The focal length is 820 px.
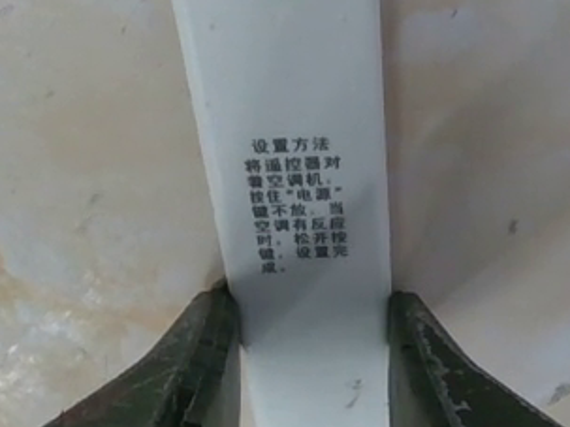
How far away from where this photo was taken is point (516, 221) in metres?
0.138

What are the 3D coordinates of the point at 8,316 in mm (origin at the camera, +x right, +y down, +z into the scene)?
(-52, 19, 156)

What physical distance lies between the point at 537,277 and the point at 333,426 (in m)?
0.052

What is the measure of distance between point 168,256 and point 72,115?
0.031 metres

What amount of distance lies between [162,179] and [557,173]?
0.065m

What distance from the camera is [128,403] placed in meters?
0.094

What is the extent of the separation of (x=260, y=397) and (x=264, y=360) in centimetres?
1.1

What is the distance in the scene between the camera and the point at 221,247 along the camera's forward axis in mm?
140

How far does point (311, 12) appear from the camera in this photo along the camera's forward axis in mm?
116

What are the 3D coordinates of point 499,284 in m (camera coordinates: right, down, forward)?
(0.039, 0.013, 0.146)

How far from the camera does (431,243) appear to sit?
5.57 inches

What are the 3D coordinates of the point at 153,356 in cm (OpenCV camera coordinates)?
(-1.7, 1.9, 11.0)

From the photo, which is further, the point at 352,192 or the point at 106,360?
the point at 106,360

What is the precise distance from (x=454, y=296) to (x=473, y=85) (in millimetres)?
43

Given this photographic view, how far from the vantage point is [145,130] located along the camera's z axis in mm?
131

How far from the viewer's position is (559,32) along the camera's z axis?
0.384ft

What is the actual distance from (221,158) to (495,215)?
47mm

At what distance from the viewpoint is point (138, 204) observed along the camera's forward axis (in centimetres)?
13.9

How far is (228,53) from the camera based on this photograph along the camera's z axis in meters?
0.120

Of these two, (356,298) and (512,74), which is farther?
(356,298)

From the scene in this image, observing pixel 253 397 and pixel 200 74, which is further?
pixel 253 397
